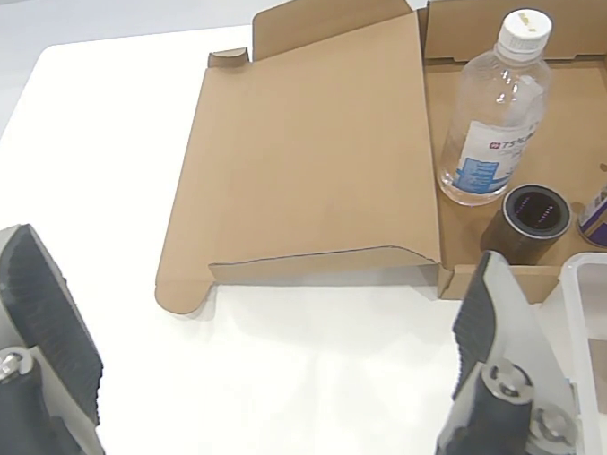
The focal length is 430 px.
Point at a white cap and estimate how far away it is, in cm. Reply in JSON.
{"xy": [526, 30], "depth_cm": 27.2}
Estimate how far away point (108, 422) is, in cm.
38.3
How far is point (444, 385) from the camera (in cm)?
35.1
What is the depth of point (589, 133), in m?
0.432
